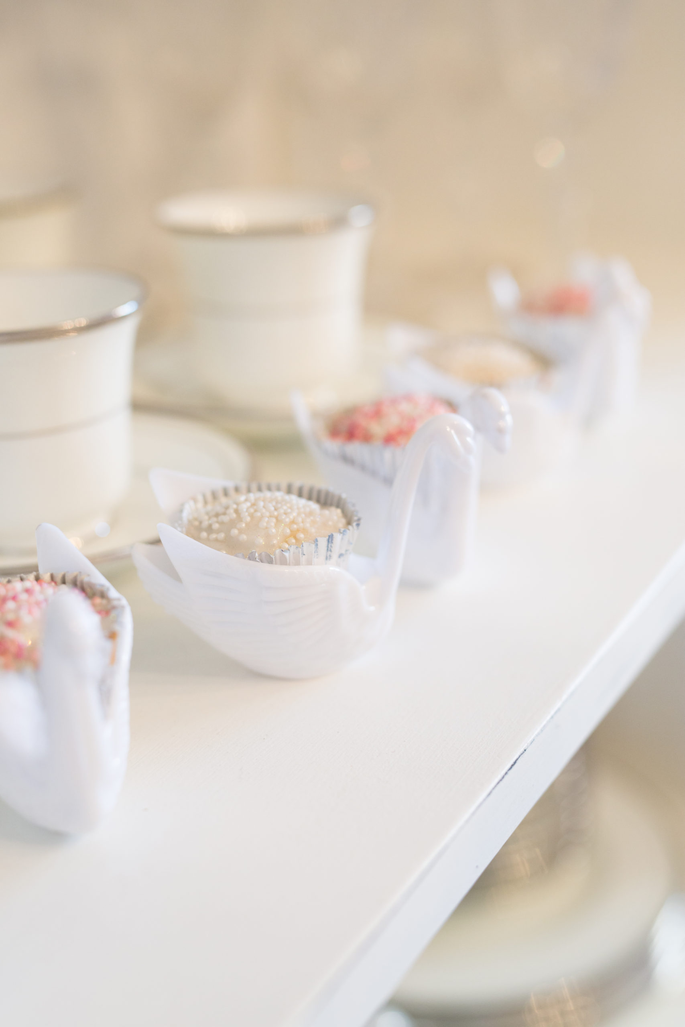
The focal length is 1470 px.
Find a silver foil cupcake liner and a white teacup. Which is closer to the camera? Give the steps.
Silver foil cupcake liner: at (289, 554), depth ≈ 37.0 cm
White teacup: at (272, 288), depth ≈ 51.5 cm
Depths: 37.0 < 51.5
Closer: silver foil cupcake liner
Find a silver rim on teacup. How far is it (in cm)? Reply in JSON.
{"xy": [287, 227], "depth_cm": 50.1}
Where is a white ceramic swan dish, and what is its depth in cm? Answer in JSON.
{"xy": [291, 596], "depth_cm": 36.7}
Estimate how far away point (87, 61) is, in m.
0.581
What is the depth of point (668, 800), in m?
0.585
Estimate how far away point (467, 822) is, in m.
0.343
